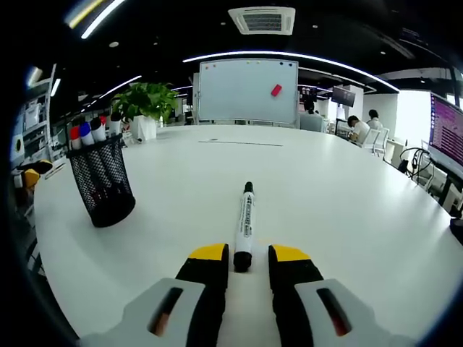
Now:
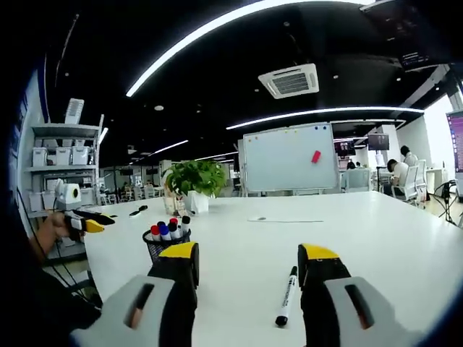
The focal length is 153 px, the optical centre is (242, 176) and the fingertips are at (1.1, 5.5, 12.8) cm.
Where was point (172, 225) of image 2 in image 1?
[96, 122]
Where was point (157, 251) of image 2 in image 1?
[80, 168]
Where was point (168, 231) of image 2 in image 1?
[90, 131]
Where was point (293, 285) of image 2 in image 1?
[253, 206]
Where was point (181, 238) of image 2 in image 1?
[107, 142]
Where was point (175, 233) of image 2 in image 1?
[98, 133]
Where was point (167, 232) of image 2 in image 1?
[88, 132]
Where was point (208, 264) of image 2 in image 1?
[151, 188]
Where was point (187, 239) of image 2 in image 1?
[118, 150]
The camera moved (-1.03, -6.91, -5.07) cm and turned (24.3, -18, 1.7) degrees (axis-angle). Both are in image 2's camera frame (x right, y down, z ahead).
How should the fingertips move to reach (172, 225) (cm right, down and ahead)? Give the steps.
Same point in image 1: (96, 122)
Lens distortion: too large to triangulate
Estimated depth ≈ 20.1 cm
Right of the camera ≈ -10.4 cm
Down from the camera ≈ 7.2 cm
Offset = (right, down, depth) − fingertips = (-10.4, 7.2, 20.1) − (1.1, 5.5, 12.8) = (-11.5, 1.7, 7.3) cm
Between the fingers? no
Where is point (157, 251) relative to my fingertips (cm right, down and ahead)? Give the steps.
Same point in image 1: (80, 168)
Lens distortion: too large to triangulate
Estimated depth ≈ 18.7 cm
Right of the camera ≈ -13.1 cm
Down from the camera ≈ 11.6 cm
Offset = (right, down, depth) − fingertips = (-13.1, 11.6, 18.7) − (1.1, 5.5, 12.8) = (-14.2, 6.1, 5.9) cm
Between the fingers? no
